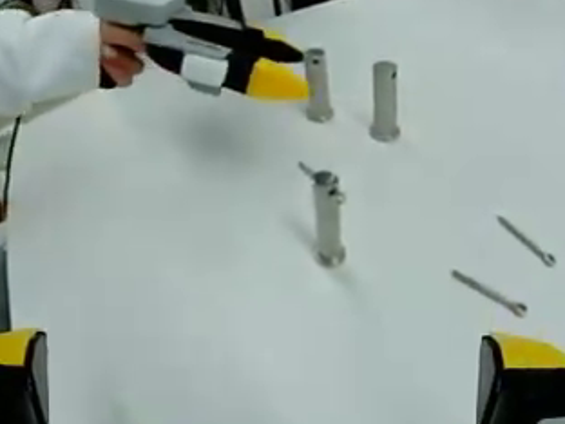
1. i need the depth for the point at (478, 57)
412 mm
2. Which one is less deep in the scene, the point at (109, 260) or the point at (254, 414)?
the point at (254, 414)
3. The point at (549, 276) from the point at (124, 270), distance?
279 mm
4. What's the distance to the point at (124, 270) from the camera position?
248 mm
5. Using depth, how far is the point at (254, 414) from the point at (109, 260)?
154 mm
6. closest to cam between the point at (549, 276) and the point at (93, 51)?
the point at (549, 276)
